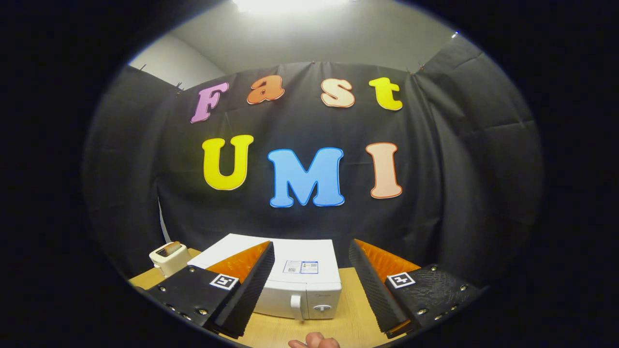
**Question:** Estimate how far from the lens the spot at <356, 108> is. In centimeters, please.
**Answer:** 71.9

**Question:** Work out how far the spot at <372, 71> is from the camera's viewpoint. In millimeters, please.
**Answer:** 735

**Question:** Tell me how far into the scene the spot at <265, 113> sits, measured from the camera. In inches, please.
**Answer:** 28.4

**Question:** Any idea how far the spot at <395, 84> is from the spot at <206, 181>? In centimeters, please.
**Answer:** 129.3

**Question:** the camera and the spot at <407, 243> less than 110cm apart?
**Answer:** Yes.

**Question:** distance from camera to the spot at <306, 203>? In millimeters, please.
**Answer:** 694

